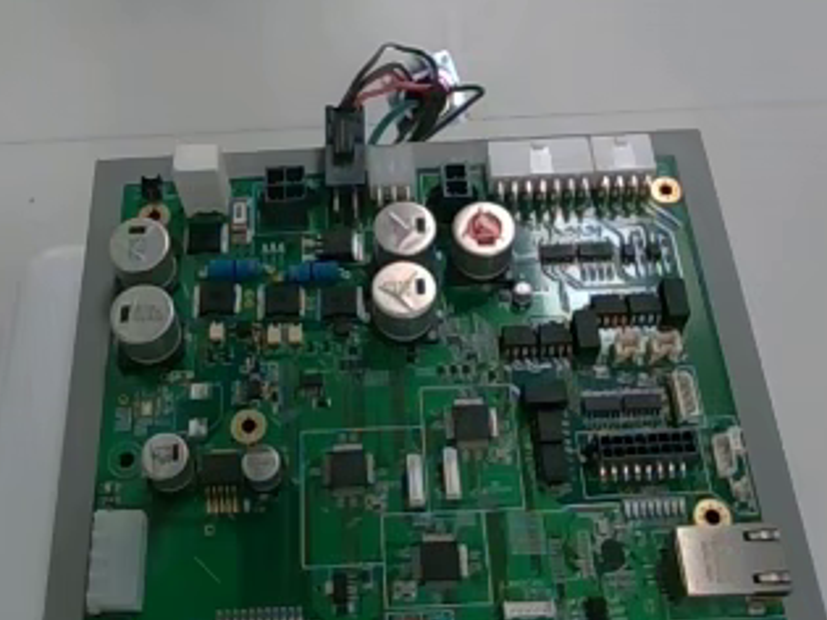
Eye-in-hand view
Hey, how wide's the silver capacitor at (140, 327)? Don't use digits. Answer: two centimetres
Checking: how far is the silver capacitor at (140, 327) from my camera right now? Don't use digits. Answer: twenty-eight centimetres
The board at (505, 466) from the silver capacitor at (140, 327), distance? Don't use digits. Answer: ten centimetres
